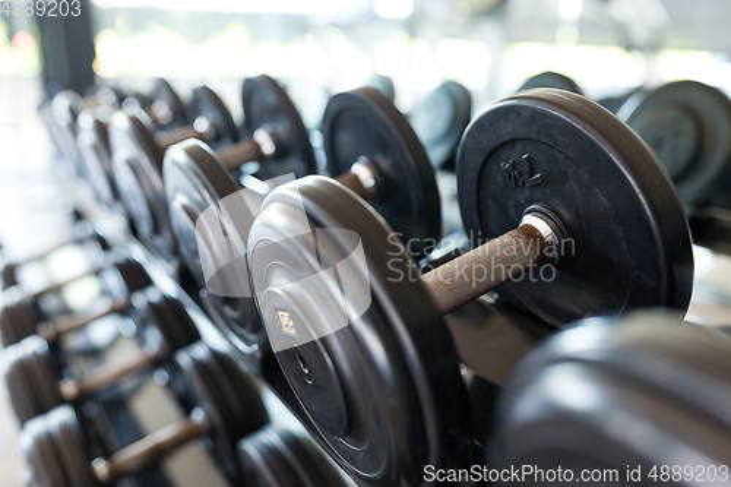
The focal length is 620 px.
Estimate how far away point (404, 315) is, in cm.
36.2
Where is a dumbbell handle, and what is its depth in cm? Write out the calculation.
Location: (487, 266)
Edge pixels: (432, 296), (544, 237)
Size in the image = sqrt((544 - 432)^2 + (296 - 237)^2) = 127 px
Physical size ≈ 10.1 cm
Distance = focal length * physical size / size in the image = 620 * 10.1 / 127 = 49.3 cm
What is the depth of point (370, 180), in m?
0.687
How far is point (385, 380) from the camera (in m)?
0.373
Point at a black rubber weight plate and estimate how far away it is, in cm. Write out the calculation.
Location: (584, 201)
Edge pixels: (484, 113), (683, 309)
Size in the image = sqrt((683 - 484)^2 + (309 - 113)^2) = 279 px
Physical size ≈ 21.7 cm
Distance = focal length * physical size / size in the image = 620 * 21.7 / 279 = 48.2 cm
